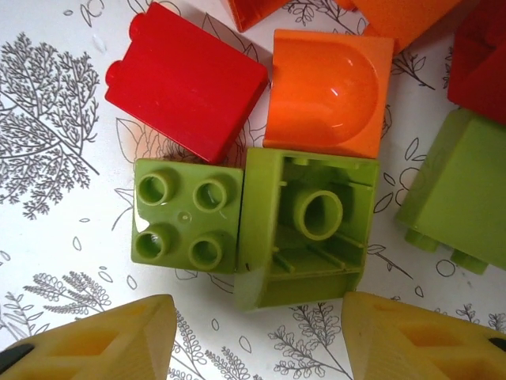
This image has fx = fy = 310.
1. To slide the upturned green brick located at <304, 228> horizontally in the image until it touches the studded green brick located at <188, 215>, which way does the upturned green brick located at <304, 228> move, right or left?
left
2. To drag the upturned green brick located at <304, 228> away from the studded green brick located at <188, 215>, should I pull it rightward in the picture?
yes
